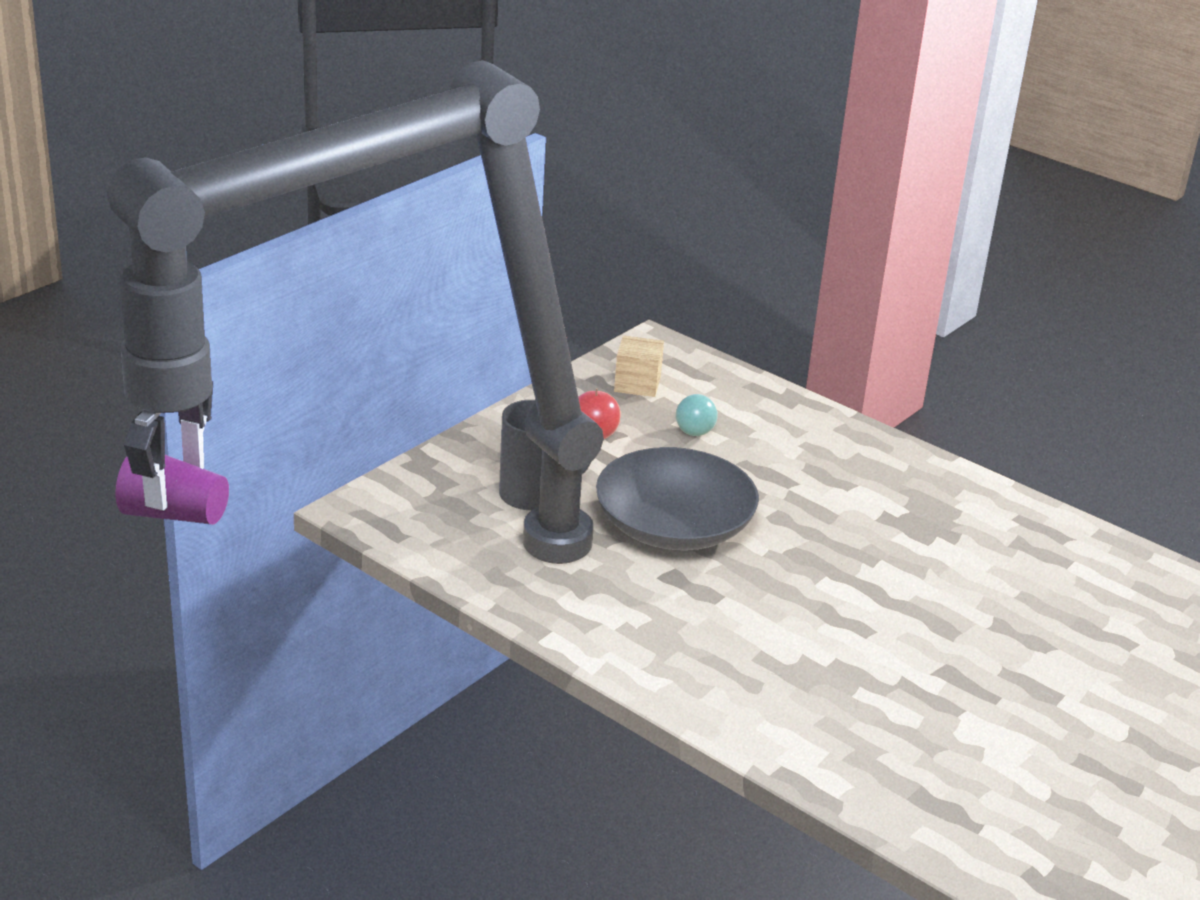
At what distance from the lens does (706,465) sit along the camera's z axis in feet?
7.479

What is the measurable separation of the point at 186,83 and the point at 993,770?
399.4 centimetres

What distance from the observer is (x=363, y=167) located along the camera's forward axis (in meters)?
1.735

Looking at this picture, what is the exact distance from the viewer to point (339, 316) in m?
2.471

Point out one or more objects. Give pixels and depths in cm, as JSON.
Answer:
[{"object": "bowl", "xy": [677, 497], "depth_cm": 227.0}, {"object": "block", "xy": [638, 366], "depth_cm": 246.0}]

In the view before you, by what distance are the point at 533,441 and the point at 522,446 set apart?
8.4 cm

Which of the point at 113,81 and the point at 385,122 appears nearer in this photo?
the point at 385,122

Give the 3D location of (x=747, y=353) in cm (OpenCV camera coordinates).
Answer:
(33.4, -21.8, 413.3)

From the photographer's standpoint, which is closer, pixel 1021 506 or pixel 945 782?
pixel 945 782

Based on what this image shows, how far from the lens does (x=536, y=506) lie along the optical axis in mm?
2233

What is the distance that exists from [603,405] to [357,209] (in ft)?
1.407

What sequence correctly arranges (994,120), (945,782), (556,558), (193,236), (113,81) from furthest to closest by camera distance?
(113,81), (994,120), (556,558), (945,782), (193,236)

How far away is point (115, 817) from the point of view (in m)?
2.792

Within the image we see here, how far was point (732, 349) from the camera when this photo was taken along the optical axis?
414.4 centimetres

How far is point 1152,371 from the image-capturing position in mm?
4177

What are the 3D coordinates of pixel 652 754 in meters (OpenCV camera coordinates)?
(0.086, 0.498, 2.985)

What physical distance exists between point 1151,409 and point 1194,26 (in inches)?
51.14

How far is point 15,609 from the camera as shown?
10.503ft
